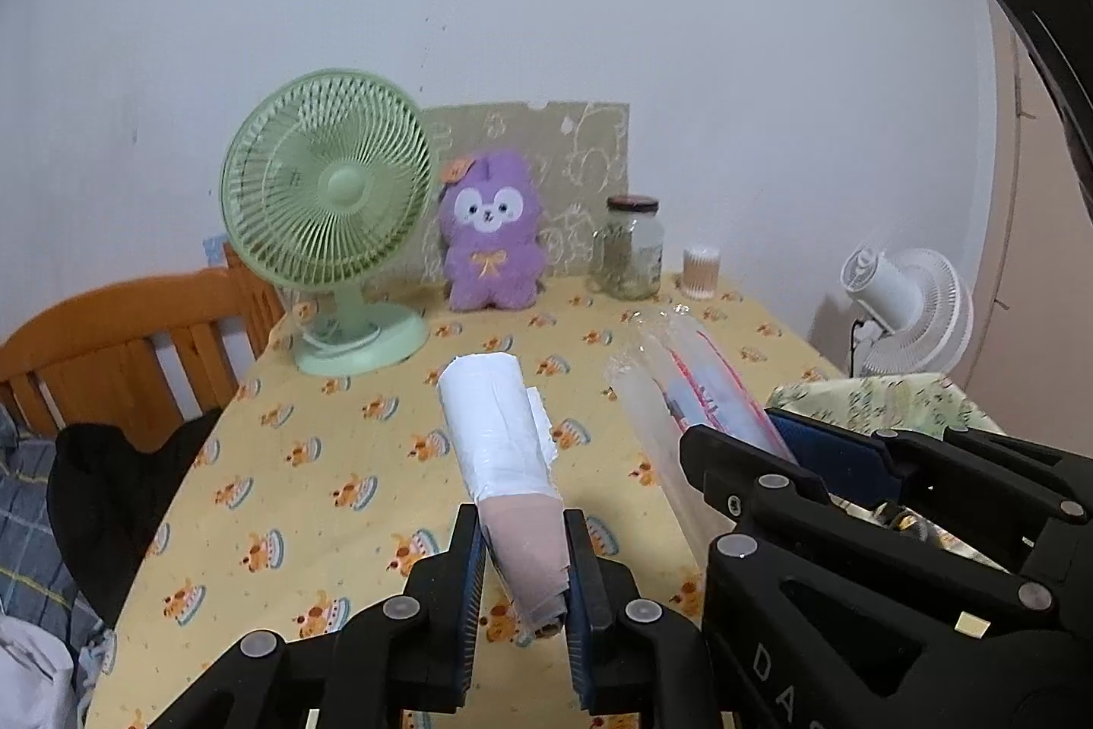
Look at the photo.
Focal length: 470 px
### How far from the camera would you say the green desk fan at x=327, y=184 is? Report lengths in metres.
0.353

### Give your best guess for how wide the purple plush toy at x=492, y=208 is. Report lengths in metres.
0.125

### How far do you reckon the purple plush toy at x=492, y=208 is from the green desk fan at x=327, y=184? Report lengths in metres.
0.268

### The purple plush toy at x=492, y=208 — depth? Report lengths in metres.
0.577

